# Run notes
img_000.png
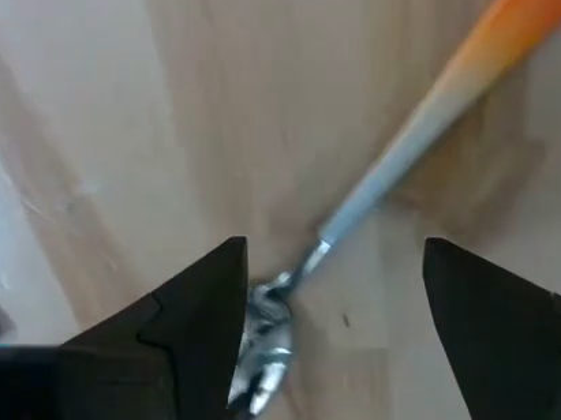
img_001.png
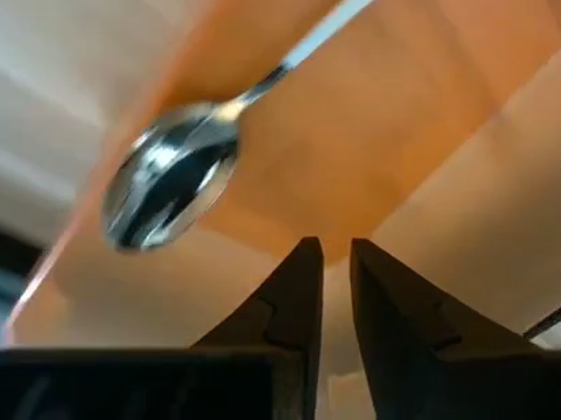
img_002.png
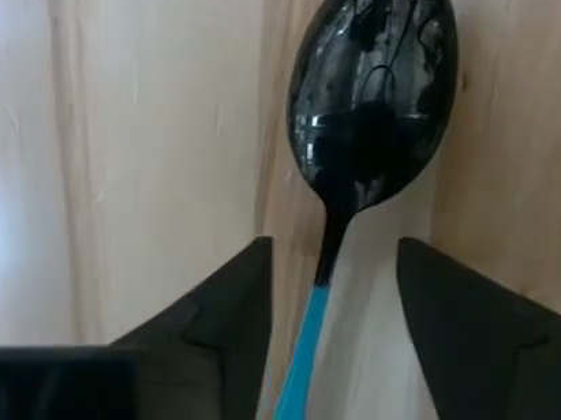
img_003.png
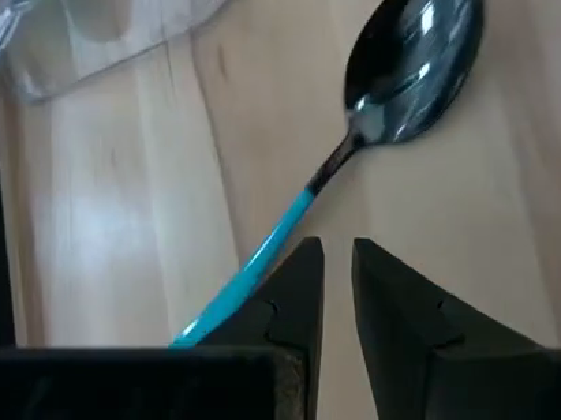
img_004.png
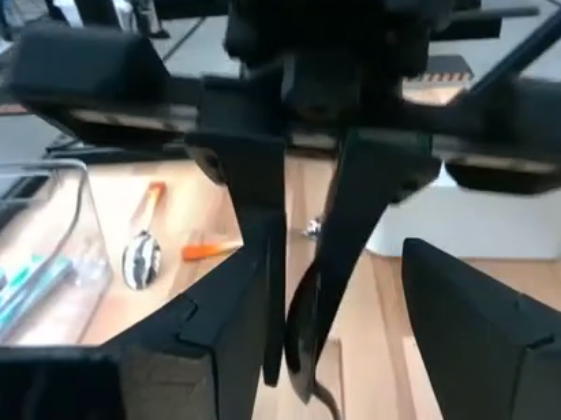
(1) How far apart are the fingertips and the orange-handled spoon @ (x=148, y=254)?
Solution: 337mm.
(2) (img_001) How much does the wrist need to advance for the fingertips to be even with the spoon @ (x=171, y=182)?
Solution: 28mm.
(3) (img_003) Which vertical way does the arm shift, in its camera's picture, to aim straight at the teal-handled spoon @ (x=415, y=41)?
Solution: Up.
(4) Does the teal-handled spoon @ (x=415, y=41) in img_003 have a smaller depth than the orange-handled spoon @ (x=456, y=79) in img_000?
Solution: No.
